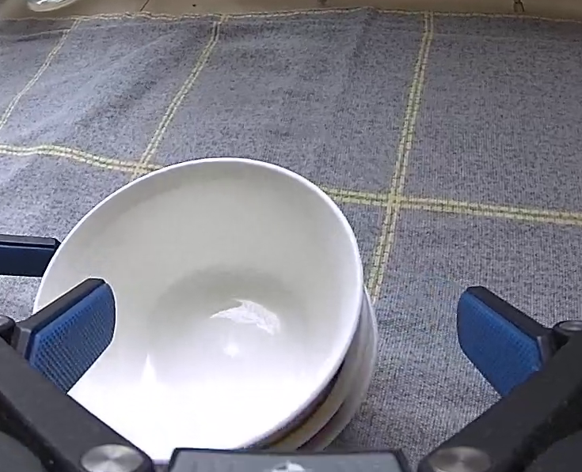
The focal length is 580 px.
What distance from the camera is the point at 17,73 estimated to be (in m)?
0.446

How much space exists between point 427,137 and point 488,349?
216 millimetres

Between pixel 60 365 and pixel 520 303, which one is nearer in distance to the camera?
pixel 60 365

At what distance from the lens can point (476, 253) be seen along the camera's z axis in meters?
0.274

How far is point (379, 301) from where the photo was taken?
27.2 cm

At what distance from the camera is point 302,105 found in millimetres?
352

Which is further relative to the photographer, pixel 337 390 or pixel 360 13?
pixel 360 13

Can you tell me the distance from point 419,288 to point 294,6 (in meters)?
0.251

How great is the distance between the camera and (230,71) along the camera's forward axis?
38.8cm

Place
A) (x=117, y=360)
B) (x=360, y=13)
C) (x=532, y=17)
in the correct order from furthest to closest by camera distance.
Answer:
(x=360, y=13), (x=532, y=17), (x=117, y=360)

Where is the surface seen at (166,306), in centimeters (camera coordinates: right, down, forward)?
(-4.8, 2.8, 22.7)

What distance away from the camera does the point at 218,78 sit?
386 millimetres

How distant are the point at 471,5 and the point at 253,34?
15.8 centimetres

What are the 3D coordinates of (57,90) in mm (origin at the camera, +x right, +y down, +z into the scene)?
(-180, -108, 418)

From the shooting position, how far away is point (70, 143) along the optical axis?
0.371 meters

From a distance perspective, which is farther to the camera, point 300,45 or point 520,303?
point 300,45

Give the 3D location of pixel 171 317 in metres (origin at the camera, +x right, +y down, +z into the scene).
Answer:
(-0.046, 0.032, 0.226)

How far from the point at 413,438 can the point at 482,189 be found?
133 mm

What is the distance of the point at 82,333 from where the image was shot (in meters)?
0.118

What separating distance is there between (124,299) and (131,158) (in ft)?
0.531

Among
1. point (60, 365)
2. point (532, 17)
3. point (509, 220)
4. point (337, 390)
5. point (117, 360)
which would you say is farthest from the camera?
point (532, 17)

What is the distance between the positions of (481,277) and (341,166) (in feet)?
0.329

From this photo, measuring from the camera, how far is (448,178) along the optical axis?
30.2 cm
